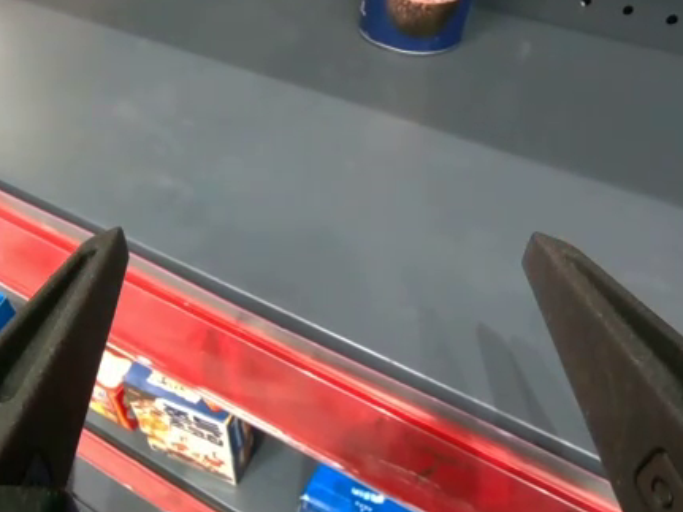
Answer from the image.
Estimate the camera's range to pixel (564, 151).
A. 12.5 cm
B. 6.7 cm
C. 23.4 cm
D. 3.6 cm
C.
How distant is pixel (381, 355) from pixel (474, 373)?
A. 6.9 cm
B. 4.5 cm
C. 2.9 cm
C.
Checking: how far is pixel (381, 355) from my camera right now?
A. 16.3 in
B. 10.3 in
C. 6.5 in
C.
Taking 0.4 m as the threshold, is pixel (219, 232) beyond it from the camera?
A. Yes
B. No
B.
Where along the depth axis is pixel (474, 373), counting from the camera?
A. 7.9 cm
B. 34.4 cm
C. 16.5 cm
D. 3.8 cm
C.
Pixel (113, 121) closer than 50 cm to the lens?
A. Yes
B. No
A.
